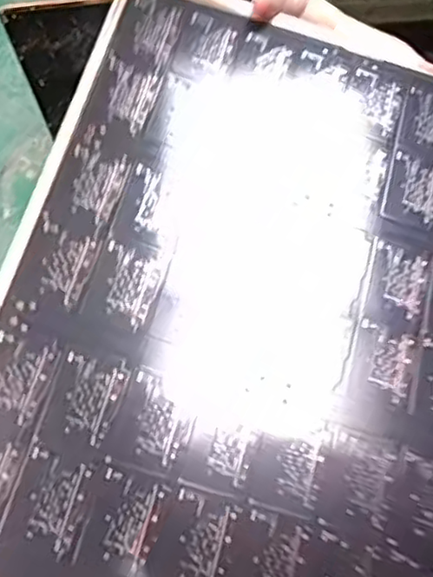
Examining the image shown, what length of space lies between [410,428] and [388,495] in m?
0.029

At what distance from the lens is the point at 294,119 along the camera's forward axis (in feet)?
1.056

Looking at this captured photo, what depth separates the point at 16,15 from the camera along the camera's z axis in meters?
0.552

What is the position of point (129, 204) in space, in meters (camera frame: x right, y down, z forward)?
(-0.038, -0.038, 0.300)

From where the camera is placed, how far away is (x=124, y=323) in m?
0.287

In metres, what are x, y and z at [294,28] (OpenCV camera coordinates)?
(0.040, -0.132, 0.329)

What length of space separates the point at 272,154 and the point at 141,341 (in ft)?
0.348

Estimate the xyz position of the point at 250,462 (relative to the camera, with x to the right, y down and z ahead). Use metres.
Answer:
(0.014, 0.069, 0.280)

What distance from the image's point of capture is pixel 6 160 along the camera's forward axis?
109.8 cm

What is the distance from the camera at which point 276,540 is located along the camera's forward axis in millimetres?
272

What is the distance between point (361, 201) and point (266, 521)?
146 millimetres

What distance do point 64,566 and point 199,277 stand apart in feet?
0.401

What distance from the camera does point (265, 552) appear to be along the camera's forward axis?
271mm

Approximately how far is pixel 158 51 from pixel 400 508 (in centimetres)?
23.0

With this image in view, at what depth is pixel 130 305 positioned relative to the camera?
289 millimetres

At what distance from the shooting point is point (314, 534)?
0.901ft

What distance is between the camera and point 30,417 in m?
0.274

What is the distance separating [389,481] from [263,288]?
0.095 meters
